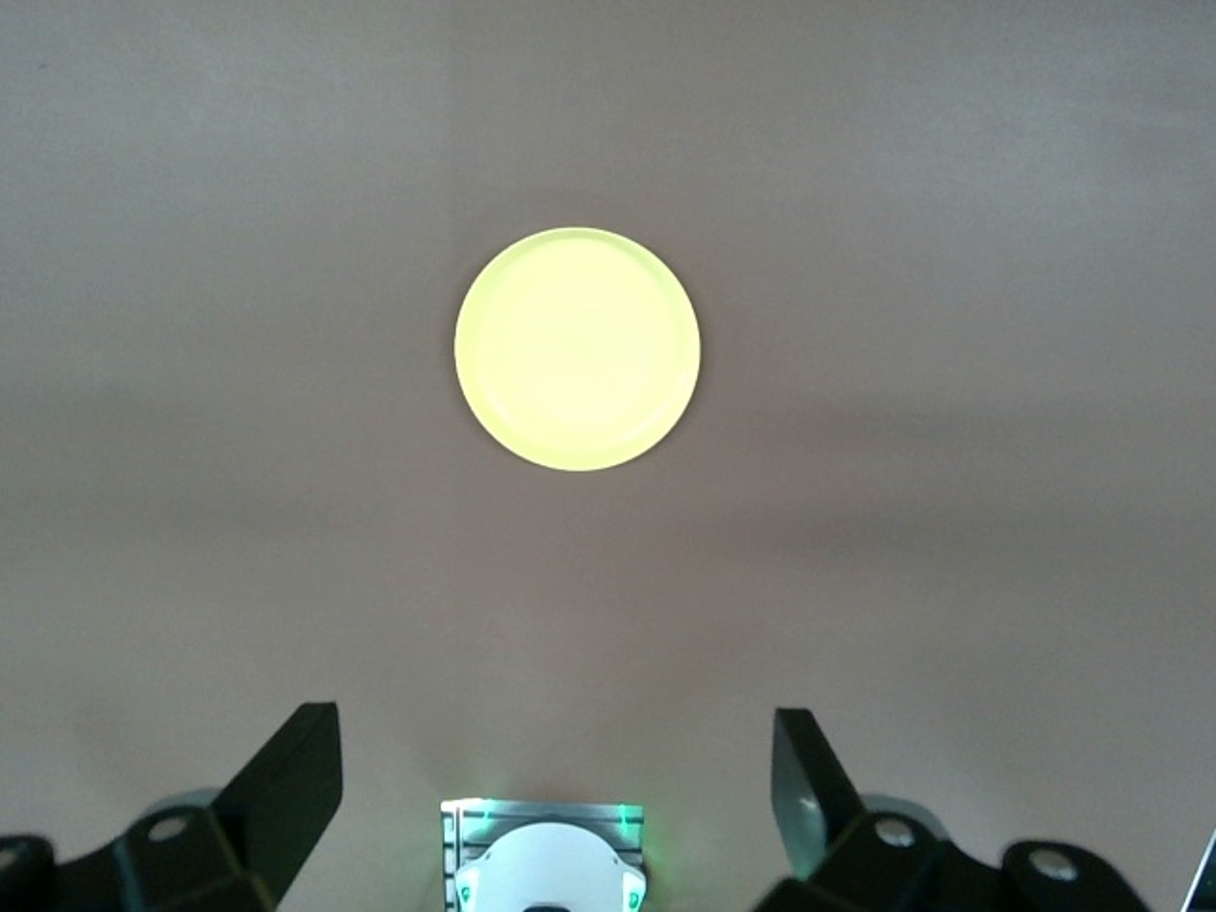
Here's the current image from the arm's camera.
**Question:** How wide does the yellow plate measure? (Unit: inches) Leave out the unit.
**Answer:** 7.2

